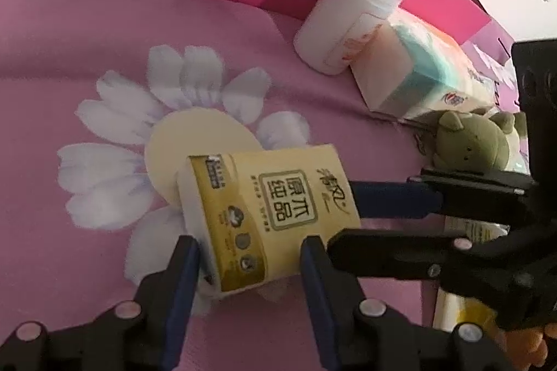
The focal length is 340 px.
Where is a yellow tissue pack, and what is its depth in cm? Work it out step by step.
Location: (252, 207)
Endpoints: (251, 152), (289, 275)
Size in the image = √((289 - 251)² + (275 - 152)²) = 129 px
Physical size ≈ 5.1 cm
Distance = focal length · physical size / size in the image = 340 · 5.1 / 129 = 13.4 cm
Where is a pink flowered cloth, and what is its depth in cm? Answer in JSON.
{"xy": [3, 79], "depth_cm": 13.1}
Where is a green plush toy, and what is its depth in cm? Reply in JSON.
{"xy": [471, 143], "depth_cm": 19.5}
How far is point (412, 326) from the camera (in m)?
0.067
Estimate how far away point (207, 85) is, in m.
0.177
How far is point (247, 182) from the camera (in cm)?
12.9
